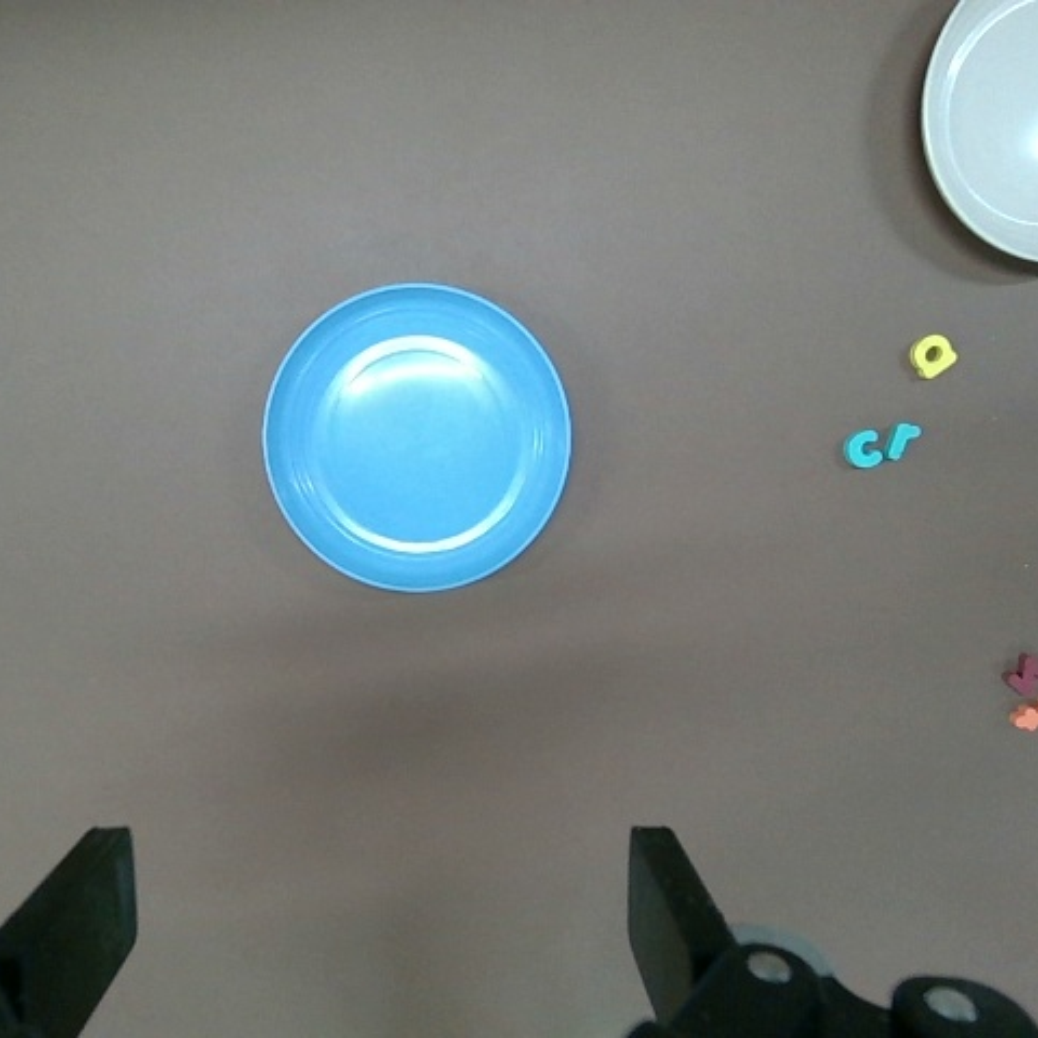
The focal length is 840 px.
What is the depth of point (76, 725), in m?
0.589
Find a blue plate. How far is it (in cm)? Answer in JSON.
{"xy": [418, 411], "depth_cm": 55.6}
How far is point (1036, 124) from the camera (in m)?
0.530
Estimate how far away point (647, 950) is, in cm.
13.7
